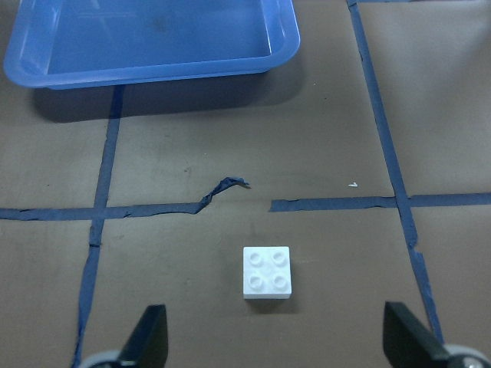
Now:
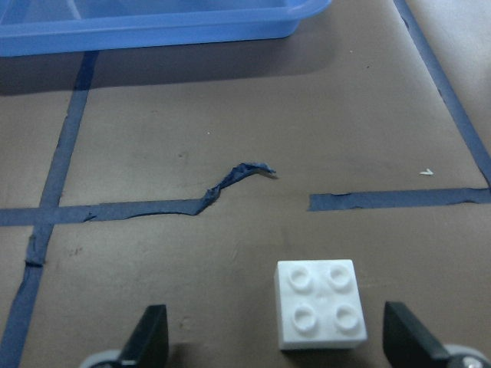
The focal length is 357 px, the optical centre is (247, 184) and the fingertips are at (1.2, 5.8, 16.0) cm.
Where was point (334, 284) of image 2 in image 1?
[275, 261]
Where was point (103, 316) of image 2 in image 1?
[139, 277]
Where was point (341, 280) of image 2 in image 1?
[280, 259]
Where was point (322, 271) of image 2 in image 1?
[269, 253]
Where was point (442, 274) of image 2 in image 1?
[350, 255]
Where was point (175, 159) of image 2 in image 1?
[182, 173]
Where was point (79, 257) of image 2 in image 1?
[122, 241]
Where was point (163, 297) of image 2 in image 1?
[175, 266]
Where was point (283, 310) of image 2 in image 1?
[244, 276]
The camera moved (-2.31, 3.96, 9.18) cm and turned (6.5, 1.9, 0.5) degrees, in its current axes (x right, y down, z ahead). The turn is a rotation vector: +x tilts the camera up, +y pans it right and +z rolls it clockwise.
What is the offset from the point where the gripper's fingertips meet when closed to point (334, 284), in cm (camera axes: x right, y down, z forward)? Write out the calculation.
In image 1: (275, 261)
Lens distortion: small
With the camera's turn undone = (275, 261) rotated by (-6.5, -1.9, -0.5) degrees = (265, 304)
Shift in x = 265 − 334 = -69 px
Pixels from centre = 265 − 247 = 18 px
Depth = (focal length × move right − pixels from centre × move ahead) / shift = (357 × (-2.31) − 18 × 9.18) / (-69) = (-824.67 − 165.24) / (-69) = -989.91 / (-69) = 14.3 cm
Right of the camera = (x − centre x) × depth / focal length = (334 − 247) × 14.3 / 357 = 3.5 cm
Down from the camera = (y − centre y) × depth / focal length = (284 − 184) × 14.3 / 357 = 4.0 cm
From the fingertips = (right, down, depth) − fingertips = (3.5, 4.0, 14.3) − (1.2, 5.8, 16.0) = (2.3, -1.8, -1.7) cm
If I closed now, would that point be between the fingertips? no
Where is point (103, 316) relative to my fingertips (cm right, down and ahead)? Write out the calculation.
In image 1: (139, 277)
Lens distortion: small
With the camera's turn undone = (139, 277) rotated by (-6.5, -1.9, -0.5) degrees = (123, 324)
Shift in x = 123 − 103 = 20 px
Pixels from centre = 123 − 247 = -124 px
Depth = (focal length × move right − pixels from centre × move ahead) / shift = (357 × (-2.31) − (-124) × 9.18) / 20 = (-824.67 − (-1138.32)) / 20 = 313.65 / 20 = 15.7 cm
Right of the camera = (x − centre x) × depth / focal length = (103 − 247) × 15.7 / 357 = -6.3 cm
Down from the camera = (y − centre y) × depth / focal length = (316 − 184) × 15.7 / 357 = 5.8 cm
From the fingertips = (right, down, depth) − fingertips = (-6.3, 5.8, 15.7) − (1.2, 5.8, 16.0) = (-7.5, 0.0, -0.3) cm
If I closed now, would that point be between the fingertips? no
